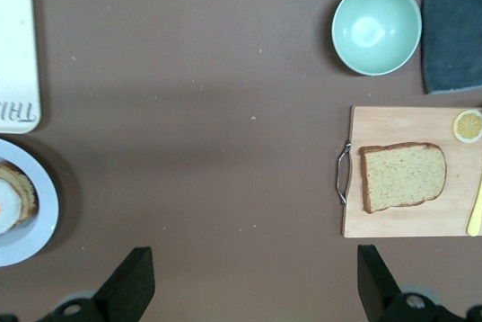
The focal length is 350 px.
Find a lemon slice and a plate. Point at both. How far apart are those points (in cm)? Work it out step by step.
Lemon slice: at (469, 125), depth ≈ 58.9 cm
Plate: at (17, 245), depth ≈ 55.7 cm
Offset across the image ≈ 77.4 cm
Depth offset = 58.9 - 55.7 = 3.2 cm
Total distance = √(offset across the image² + depth offset²) = √(77.4² + 3.2²) = 77.5 cm
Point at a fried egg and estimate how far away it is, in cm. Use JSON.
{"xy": [4, 199], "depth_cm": 52.5}
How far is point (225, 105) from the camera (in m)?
0.561
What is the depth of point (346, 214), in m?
0.611
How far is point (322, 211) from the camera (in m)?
0.614
